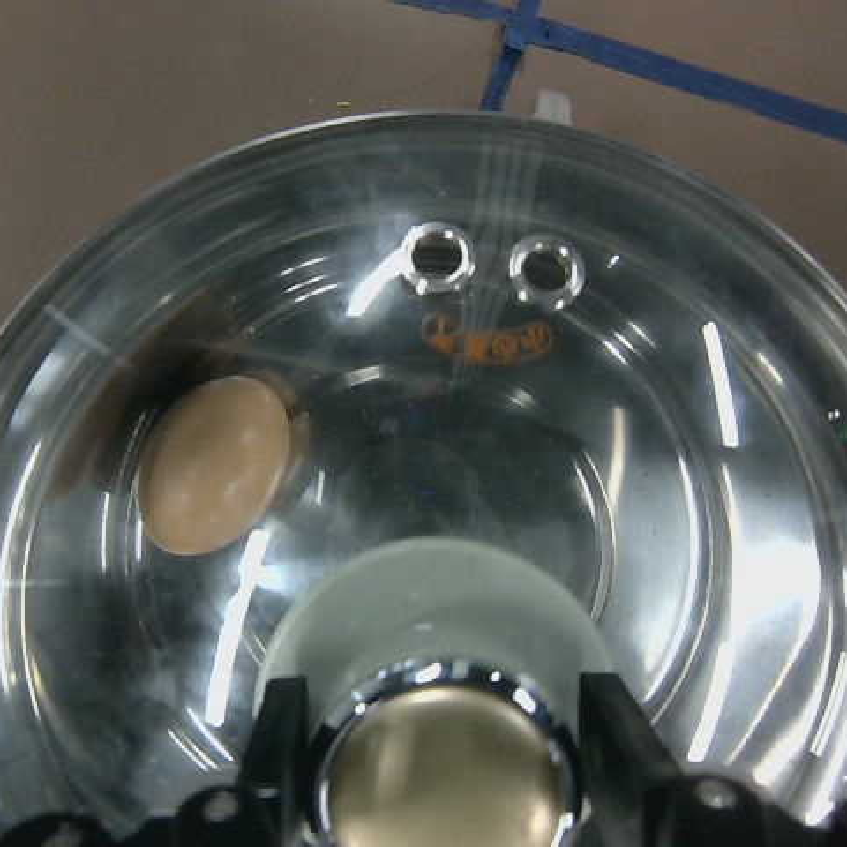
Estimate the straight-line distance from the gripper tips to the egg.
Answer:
About 0.114 m
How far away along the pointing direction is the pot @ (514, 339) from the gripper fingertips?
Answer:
About 0.103 m
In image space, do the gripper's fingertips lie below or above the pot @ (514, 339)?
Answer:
Below
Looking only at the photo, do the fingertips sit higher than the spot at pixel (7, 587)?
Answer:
No
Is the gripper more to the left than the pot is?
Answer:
Yes
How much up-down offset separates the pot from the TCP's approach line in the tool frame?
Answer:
0.073 m up
